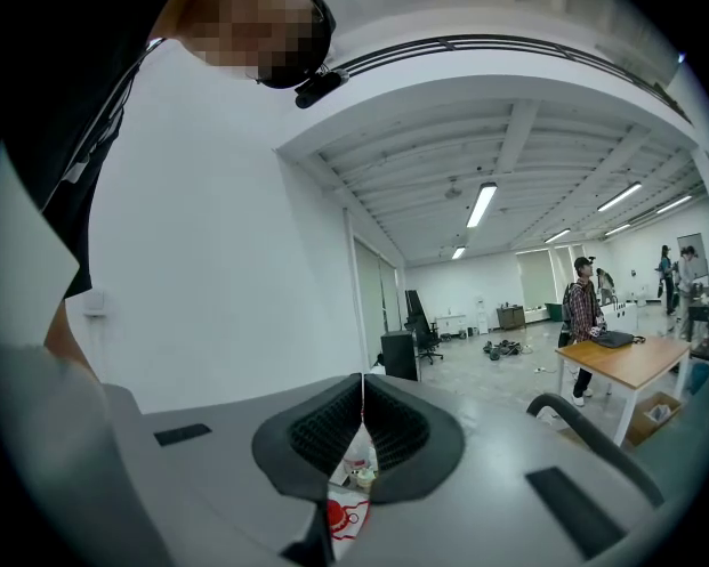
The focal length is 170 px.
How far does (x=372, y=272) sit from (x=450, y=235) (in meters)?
2.072

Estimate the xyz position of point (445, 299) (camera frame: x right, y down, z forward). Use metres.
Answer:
(2.802, 0.479, 4.894)

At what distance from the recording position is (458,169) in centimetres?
167.6

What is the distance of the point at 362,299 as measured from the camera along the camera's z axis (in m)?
2.750

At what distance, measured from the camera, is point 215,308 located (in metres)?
0.651

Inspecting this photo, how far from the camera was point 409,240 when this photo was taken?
152.90 inches

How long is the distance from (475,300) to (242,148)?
19.426 feet

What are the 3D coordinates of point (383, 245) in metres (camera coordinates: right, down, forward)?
(0.615, -0.819, 3.670)

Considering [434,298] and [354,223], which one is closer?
[354,223]

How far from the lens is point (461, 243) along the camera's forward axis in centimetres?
414.4

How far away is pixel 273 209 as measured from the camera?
1057 mm

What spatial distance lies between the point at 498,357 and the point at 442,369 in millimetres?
1239

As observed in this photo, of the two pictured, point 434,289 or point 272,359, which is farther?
point 434,289

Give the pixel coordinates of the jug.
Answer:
(355, 462)

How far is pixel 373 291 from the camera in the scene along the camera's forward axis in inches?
129.83

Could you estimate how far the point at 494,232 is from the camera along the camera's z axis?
11.307ft

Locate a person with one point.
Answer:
(583, 302)

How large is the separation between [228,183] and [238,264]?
459mm

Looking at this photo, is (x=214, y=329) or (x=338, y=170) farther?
(x=338, y=170)
